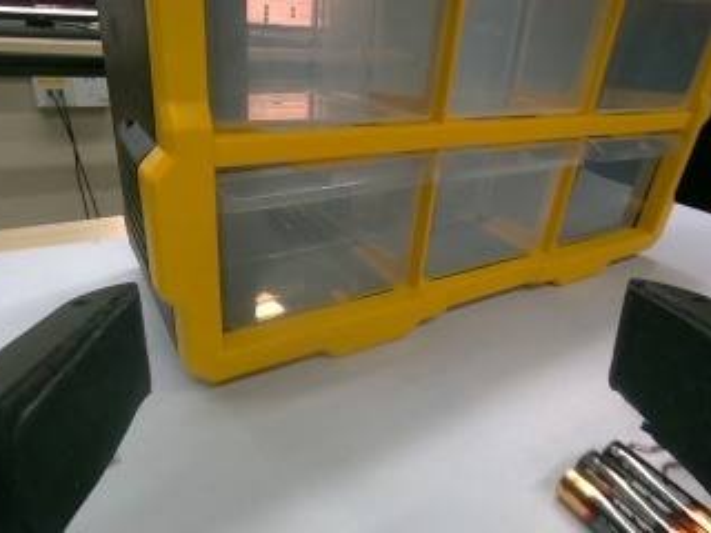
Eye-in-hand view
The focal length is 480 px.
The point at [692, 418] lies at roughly 7.0 centimeters from the camera.
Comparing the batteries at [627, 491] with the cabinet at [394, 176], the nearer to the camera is the batteries.
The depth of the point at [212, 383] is 23.2 centimeters.
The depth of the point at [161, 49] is 15.7 centimeters.
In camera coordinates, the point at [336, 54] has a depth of 20.7 centimeters.
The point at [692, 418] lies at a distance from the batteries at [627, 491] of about 14.1 centimeters.
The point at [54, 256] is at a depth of 32.4 centimeters.
